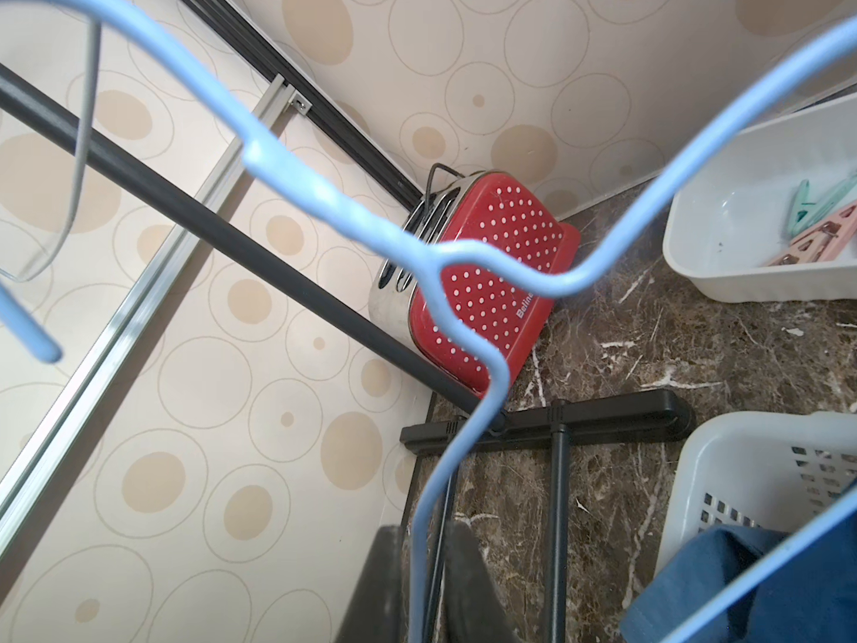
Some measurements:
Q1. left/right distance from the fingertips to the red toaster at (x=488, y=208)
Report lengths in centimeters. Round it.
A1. right by 8 cm

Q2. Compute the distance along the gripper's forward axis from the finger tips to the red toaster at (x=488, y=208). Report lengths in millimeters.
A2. ~427 mm

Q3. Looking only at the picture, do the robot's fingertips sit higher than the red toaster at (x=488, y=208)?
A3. no

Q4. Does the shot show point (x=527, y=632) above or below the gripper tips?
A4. below

